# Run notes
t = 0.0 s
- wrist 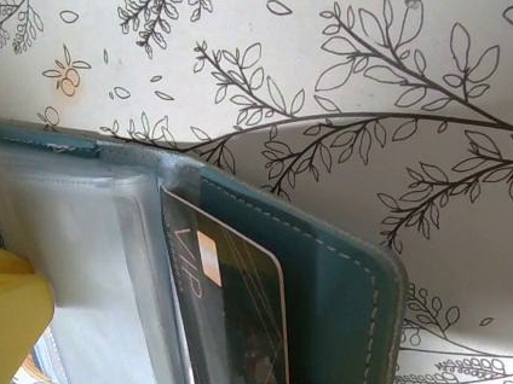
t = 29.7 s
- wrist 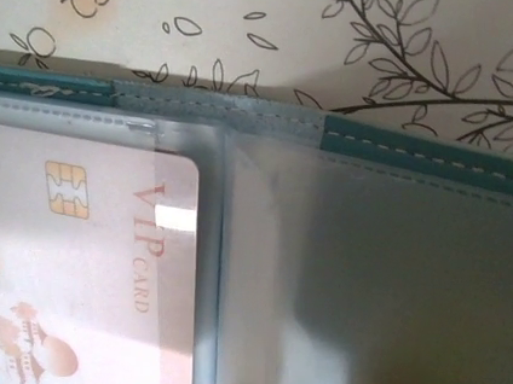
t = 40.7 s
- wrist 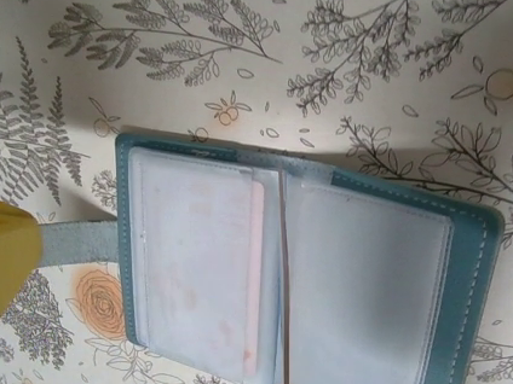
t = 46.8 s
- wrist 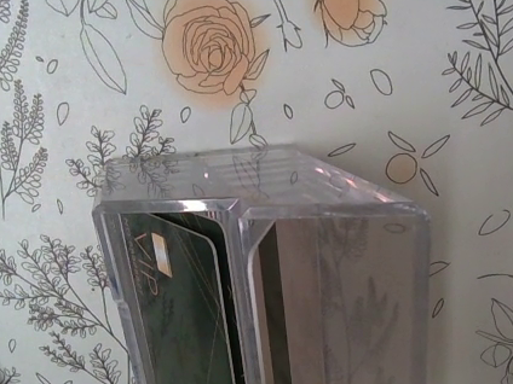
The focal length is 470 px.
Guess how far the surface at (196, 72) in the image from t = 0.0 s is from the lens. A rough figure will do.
4 inches
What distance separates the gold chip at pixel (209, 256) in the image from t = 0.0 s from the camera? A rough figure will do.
4 inches
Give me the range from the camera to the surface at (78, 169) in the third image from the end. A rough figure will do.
4 inches
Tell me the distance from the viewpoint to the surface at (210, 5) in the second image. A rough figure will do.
3 inches
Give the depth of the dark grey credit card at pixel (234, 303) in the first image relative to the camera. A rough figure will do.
4 inches
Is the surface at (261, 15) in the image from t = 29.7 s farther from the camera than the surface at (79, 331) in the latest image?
Nope
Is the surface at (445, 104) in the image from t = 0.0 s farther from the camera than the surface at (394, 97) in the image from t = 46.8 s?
Nope
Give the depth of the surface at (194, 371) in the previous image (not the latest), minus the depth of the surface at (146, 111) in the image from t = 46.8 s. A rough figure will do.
3 inches
